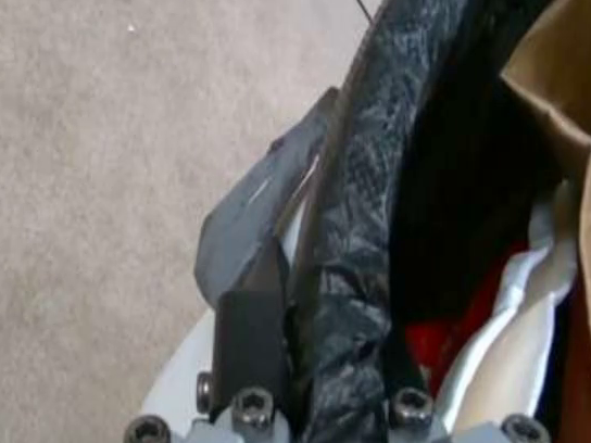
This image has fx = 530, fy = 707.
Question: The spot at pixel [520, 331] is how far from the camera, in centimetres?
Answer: 14.1 cm.

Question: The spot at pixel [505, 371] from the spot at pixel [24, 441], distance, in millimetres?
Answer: 445 mm.

